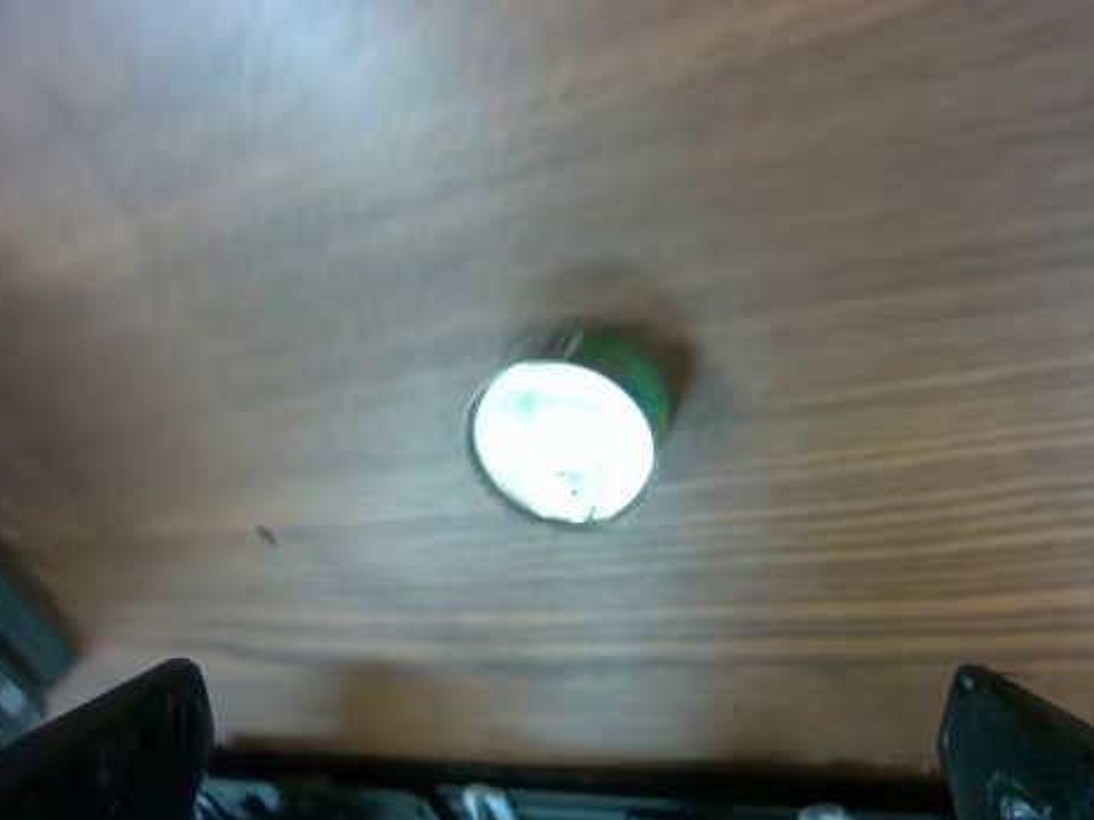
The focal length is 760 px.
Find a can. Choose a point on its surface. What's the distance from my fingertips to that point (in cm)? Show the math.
Where the fingertips would meet: pixel (574, 698), depth ≈ 9.5 cm
Can: pixel (570, 411), depth ≈ 26.9 cm
Ahead = object depth - fingertip depth = 26.9 - 9.5 = 17.4 cm
Right of the fingertips ≈ -0.2 cm
Down from the fingertips ≈ -3.8 cm
Distance = √(ahead² + right² + down²) = √(17.4² + (-0.2)² + (-3.8)²) = 17.8 cm
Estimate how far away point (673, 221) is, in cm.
25.7
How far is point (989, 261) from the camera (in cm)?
23.7
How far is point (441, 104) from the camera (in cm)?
25.6
